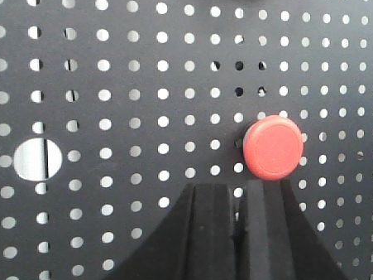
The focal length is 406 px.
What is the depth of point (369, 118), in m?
0.29
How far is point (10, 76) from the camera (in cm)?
20.3
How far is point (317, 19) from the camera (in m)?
0.27
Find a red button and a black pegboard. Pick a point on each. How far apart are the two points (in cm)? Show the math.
Red button: at (272, 149), depth ≈ 23.9 cm
Black pegboard: at (130, 49), depth ≈ 22.3 cm
Gap in the image plane ≈ 9.7 cm
Depth gap = 23.9 − 22.3 = 1.6 cm
Straight-line distance = √(gap in the image plane² + depth gap²) = √(9.7² + 1.6²) = 9.8 cm
